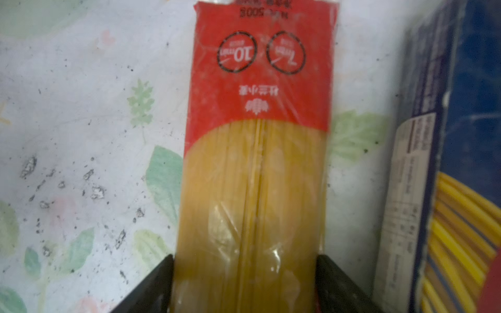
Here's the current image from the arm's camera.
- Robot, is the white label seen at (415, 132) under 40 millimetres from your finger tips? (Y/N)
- N
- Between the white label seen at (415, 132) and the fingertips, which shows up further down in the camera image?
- the fingertips
